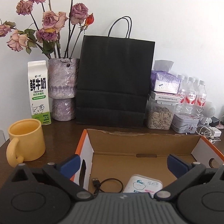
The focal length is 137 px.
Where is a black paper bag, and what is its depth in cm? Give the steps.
Position in the image: (114, 82)
Edge pixels: (77, 77), (149, 85)
Span in pixels = √((149 − 77)² + (85 − 77)²) = 72 px
Actual span ≈ 25.2 cm
Distance = focal length × actual span ÷ span in pixels = 137 × 25.2 ÷ 72 = 48.0 cm
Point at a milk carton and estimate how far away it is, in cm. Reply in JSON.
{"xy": [38, 93], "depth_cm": 39.1}
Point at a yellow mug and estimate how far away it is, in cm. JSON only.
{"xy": [27, 140], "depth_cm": 24.9}
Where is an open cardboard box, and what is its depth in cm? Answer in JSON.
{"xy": [143, 144], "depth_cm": 34.6}
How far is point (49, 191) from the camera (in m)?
0.055
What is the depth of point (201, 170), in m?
0.079
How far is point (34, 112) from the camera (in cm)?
40.3
